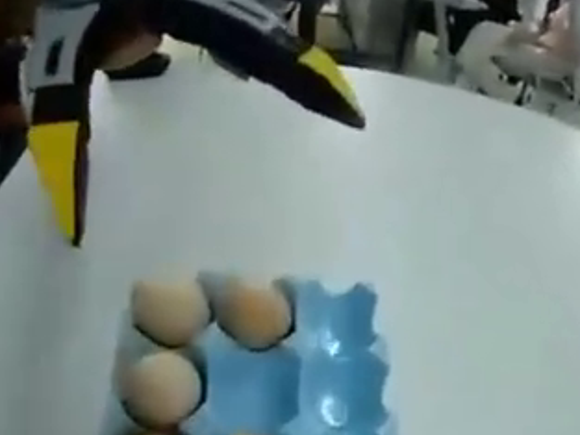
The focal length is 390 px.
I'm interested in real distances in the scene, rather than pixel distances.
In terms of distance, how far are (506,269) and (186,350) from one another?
10.63 inches

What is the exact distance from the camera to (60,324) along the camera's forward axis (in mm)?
221

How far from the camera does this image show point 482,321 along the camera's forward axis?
259mm

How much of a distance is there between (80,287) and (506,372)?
1.020 ft

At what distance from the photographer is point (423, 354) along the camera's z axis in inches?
9.23

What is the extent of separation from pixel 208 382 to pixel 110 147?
291 millimetres

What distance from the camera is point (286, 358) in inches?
7.55

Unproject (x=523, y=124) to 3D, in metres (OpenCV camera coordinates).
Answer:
(0.374, -0.164, 0.535)

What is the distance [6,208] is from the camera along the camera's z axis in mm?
300

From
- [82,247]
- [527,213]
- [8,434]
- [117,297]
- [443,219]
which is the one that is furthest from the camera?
[527,213]

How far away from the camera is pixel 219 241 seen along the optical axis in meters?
0.29

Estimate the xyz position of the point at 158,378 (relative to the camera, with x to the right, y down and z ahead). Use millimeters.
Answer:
(-60, 73, 159)

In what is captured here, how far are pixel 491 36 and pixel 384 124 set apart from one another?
1.70 metres

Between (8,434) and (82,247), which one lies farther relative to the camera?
(82,247)

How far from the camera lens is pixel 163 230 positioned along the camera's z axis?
29.0 centimetres

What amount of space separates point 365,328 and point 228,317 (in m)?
0.08

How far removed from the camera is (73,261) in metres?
0.26

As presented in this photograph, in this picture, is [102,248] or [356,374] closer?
[356,374]

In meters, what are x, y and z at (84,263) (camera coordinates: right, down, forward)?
(-0.153, 0.030, 0.260)

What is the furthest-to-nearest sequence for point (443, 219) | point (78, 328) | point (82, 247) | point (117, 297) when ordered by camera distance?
point (443, 219)
point (82, 247)
point (117, 297)
point (78, 328)

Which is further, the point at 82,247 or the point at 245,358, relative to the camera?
the point at 82,247

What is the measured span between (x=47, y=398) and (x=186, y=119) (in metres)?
0.32

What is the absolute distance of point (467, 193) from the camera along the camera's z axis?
371 millimetres
